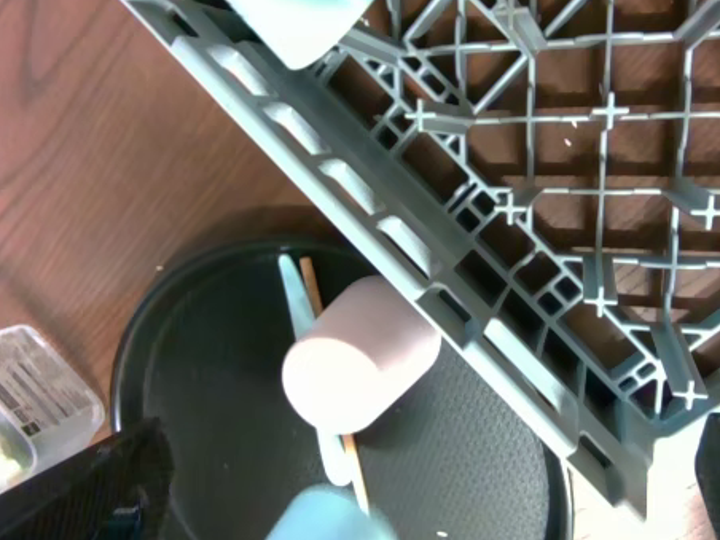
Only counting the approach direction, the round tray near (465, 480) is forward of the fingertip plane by 193 mm.
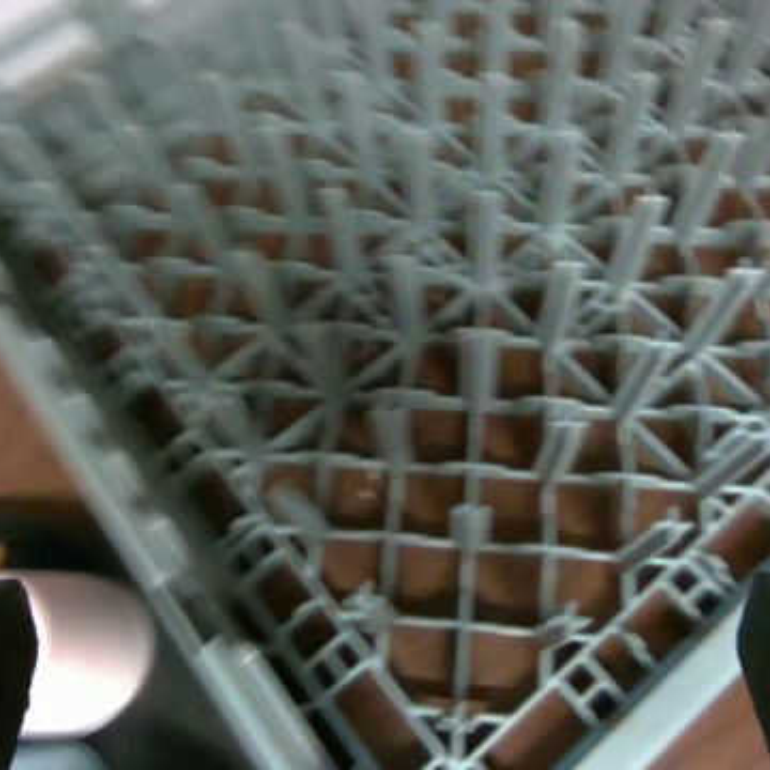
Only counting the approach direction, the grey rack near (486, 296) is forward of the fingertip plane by 304 mm.
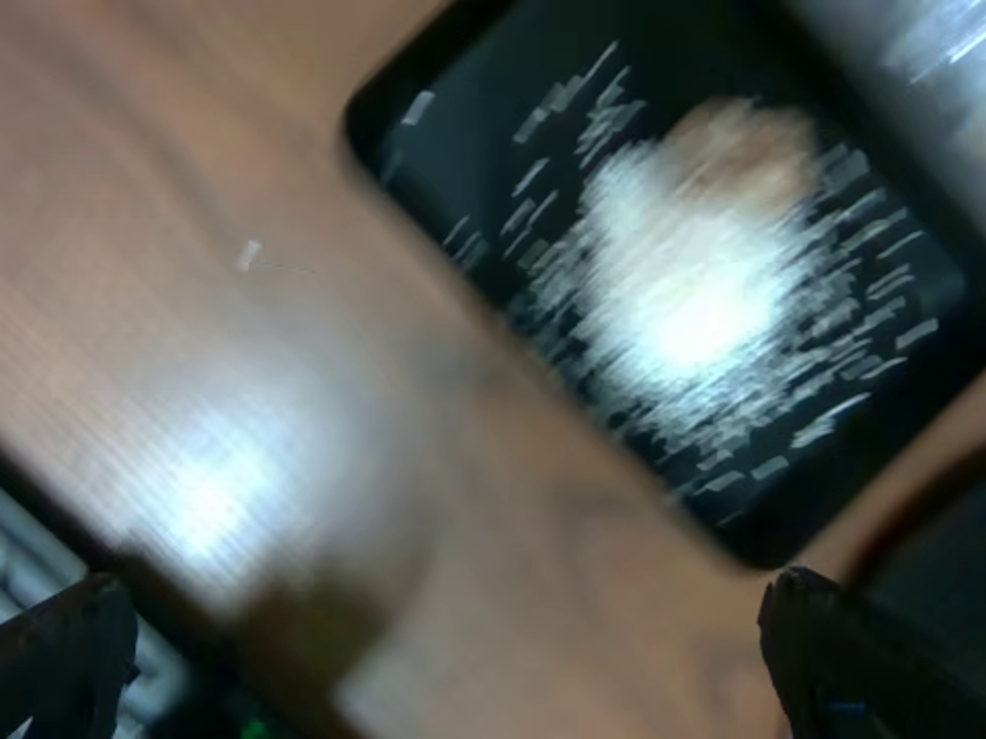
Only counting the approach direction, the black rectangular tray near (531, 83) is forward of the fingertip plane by 254 mm.
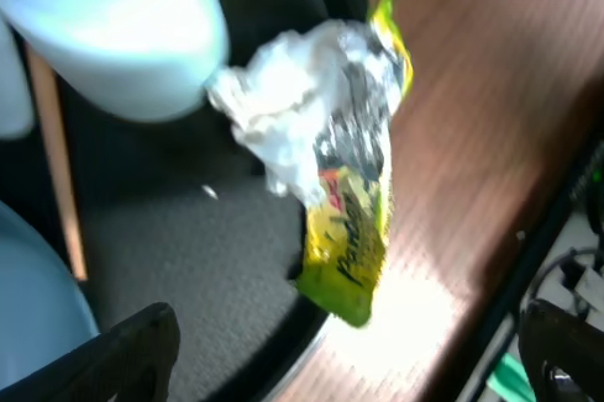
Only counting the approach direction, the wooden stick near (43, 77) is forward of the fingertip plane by 102 mm.
